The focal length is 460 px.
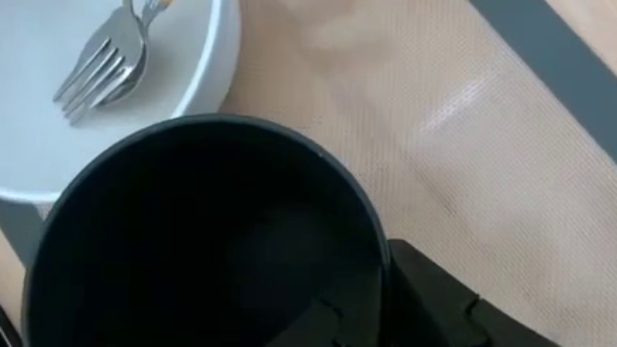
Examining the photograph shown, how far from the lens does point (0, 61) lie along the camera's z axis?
0.23 metres

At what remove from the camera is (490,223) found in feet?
0.67

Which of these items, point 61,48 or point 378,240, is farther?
point 61,48

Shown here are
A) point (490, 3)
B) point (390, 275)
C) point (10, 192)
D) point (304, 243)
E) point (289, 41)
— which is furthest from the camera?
point (289, 41)

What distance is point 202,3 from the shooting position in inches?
9.26

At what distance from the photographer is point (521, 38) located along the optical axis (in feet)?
0.67

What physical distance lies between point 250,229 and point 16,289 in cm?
19.9

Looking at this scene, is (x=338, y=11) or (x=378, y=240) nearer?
(x=378, y=240)

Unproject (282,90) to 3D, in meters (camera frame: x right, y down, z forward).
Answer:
(-0.013, -0.041, 0.232)

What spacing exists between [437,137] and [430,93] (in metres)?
0.02

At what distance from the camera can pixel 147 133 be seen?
0.10 meters

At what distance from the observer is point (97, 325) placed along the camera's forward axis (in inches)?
4.43

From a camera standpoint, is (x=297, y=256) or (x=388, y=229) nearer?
(x=297, y=256)

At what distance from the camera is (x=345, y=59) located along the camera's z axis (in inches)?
8.85

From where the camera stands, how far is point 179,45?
24.3cm

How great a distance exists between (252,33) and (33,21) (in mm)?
110

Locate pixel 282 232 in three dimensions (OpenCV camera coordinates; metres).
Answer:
(-0.008, 0.018, 0.141)

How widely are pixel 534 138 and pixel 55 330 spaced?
19.4 centimetres

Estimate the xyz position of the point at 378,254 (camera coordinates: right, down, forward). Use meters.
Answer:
(0.014, 0.016, 0.092)

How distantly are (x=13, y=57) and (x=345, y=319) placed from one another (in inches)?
9.39

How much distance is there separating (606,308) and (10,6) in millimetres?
310

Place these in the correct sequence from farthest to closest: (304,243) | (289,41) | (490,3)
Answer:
1. (289,41)
2. (490,3)
3. (304,243)

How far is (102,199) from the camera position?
111 millimetres
